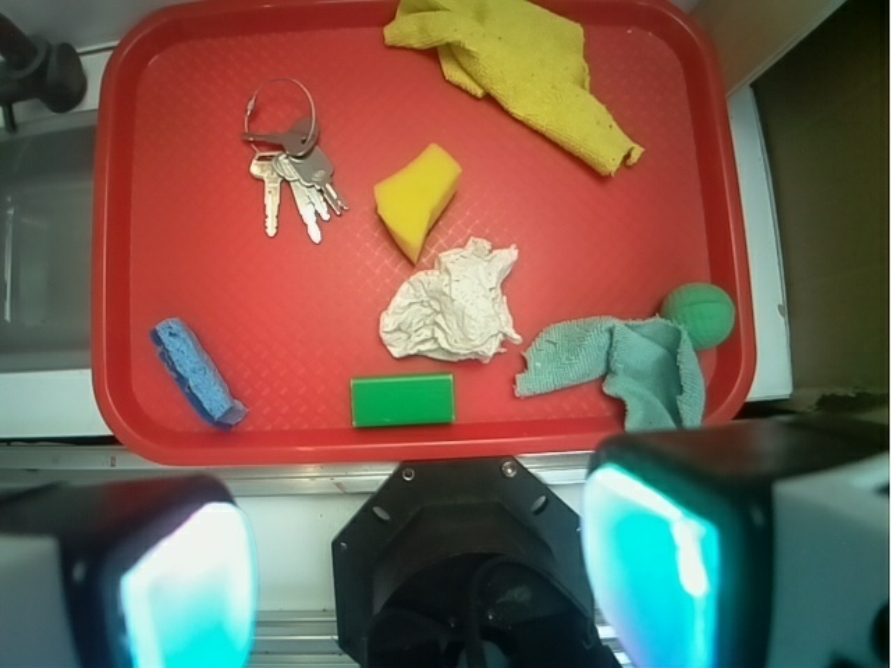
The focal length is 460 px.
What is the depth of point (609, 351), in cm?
27.2
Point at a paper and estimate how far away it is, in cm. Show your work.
Position in the image: (453, 301)
Opposite edges: (391, 300), (507, 300)
Size in pixels = 507 - 391 = 116 px
True size ≈ 6.8 cm
Depth = focal length × true size / size in pixels = 460 × 6.8 / 116 = 27.0 cm
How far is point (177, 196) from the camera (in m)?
0.292
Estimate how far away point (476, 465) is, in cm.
27.1
